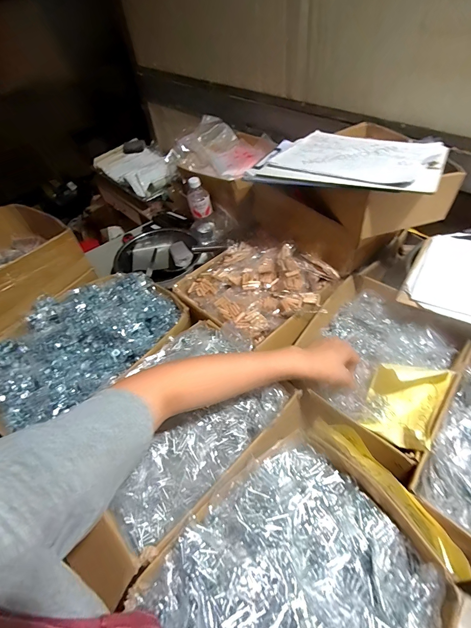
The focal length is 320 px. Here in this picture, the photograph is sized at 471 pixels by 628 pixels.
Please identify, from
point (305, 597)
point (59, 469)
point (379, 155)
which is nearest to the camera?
point (59, 469)

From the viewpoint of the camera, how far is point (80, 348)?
676 millimetres

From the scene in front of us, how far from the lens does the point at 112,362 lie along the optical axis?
2.125 ft

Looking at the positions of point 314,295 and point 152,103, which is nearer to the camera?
point 314,295

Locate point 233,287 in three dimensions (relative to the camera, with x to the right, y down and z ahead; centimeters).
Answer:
(-0.2, -6.4, 74.3)

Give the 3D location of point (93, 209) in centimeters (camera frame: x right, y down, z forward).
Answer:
(-91.9, -69.1, 208.4)

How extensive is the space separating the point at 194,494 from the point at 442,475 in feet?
1.24

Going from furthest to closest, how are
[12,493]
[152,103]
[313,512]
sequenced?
[152,103], [313,512], [12,493]

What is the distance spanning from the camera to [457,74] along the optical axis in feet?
1.76

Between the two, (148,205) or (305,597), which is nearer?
(305,597)

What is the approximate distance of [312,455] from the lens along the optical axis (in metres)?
0.49

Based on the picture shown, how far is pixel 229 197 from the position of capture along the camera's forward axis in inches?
33.70

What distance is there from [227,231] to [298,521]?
2.277ft

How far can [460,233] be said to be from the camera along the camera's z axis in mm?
673

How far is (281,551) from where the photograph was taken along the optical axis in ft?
1.27

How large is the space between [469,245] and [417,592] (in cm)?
61.9

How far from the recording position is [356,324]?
68.2 cm

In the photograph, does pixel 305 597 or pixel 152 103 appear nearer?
pixel 305 597

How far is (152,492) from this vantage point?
1.551 feet

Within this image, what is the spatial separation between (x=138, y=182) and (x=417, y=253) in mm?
1010

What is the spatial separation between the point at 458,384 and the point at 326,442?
247mm

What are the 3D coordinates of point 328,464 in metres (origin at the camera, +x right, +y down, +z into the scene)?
(0.140, 0.224, 0.484)

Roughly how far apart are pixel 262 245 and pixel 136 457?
57.9cm
